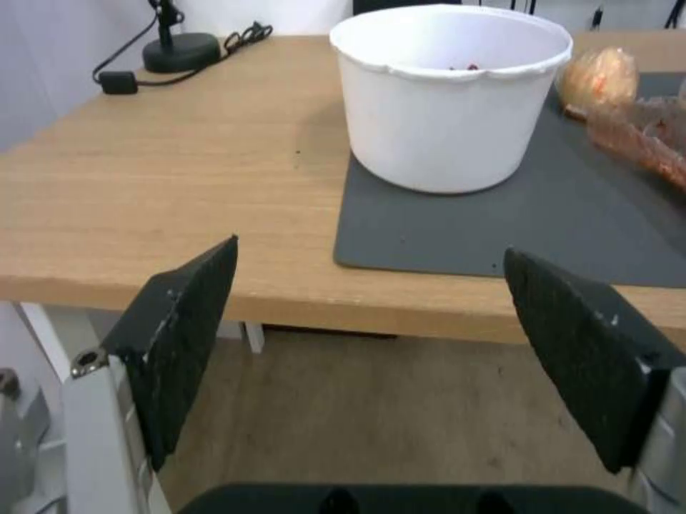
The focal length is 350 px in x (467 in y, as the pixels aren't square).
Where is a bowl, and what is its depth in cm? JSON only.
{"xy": [436, 126], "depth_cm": 29.4}
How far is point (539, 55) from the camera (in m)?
0.350
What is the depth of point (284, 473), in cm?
97.3
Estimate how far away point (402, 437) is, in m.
1.024
